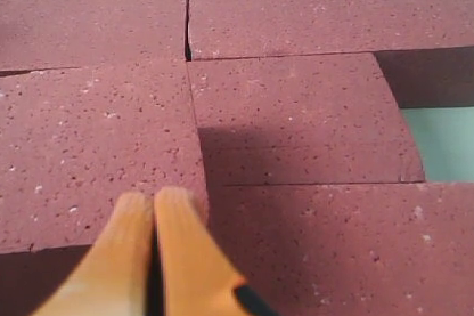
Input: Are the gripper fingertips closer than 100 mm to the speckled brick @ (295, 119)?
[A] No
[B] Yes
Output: A
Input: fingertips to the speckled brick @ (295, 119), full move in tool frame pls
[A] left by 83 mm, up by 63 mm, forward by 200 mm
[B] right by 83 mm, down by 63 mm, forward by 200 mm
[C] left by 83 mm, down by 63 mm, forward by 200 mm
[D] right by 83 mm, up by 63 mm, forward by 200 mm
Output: B
